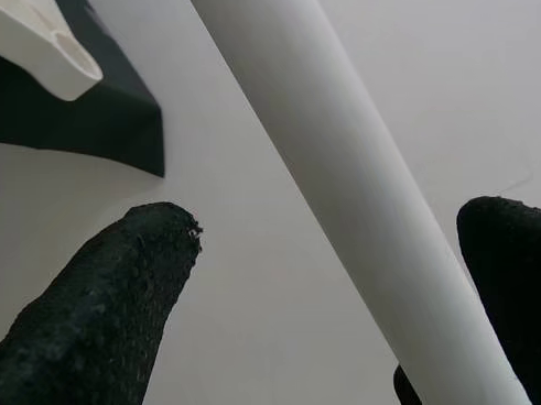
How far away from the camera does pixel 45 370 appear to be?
57 mm

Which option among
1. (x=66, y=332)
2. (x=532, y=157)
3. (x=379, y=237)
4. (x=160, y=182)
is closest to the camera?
(x=66, y=332)

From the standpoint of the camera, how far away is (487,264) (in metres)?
0.089

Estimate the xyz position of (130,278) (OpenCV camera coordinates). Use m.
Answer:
(-0.022, 0.012, 0.073)

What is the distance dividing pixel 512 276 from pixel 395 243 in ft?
0.100

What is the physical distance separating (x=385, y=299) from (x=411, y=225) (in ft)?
0.066

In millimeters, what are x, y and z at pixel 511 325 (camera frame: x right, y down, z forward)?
(44, 22, 80)

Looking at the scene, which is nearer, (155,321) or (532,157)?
(155,321)

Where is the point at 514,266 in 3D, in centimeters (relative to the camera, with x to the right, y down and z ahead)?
(4.5, 1.2, 8.0)

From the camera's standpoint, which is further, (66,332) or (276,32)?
(276,32)

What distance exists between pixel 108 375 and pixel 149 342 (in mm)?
14

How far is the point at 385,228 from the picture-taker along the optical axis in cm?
10.6

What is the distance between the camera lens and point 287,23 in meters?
0.086

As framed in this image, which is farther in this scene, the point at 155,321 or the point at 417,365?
the point at 417,365

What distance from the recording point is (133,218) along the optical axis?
8.9 cm

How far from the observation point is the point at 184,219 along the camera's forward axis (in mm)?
99

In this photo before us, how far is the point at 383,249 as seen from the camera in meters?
0.107

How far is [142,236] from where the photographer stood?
82 millimetres

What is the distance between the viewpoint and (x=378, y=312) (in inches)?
4.49

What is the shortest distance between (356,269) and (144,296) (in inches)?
2.14

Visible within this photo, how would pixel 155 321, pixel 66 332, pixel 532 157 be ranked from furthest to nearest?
1. pixel 532 157
2. pixel 155 321
3. pixel 66 332
